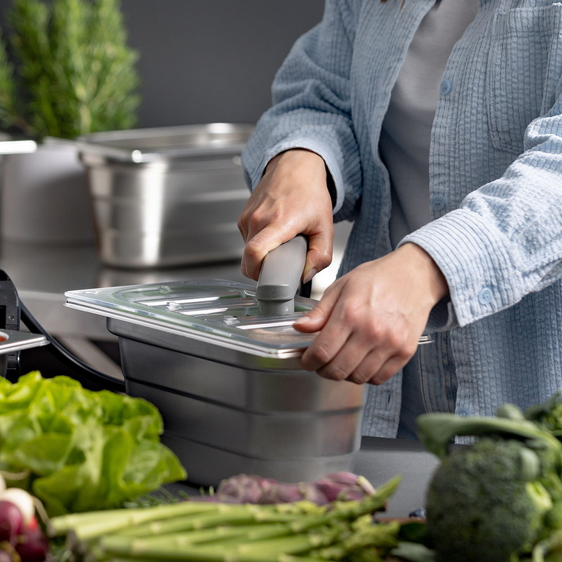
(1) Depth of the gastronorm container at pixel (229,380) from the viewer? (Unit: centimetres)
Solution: 87.7 cm
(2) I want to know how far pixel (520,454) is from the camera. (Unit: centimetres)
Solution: 73.2 cm
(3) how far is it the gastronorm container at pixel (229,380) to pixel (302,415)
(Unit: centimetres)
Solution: 6.4 cm
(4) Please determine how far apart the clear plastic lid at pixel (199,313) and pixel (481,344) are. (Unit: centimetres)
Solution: 35.9 cm
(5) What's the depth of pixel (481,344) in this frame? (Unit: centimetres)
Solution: 116.0 cm
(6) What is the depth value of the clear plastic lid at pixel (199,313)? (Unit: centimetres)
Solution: 93.7 cm
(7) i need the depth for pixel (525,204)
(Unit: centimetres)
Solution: 94.5 cm
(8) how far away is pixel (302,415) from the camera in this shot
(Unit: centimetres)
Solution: 86.5 cm
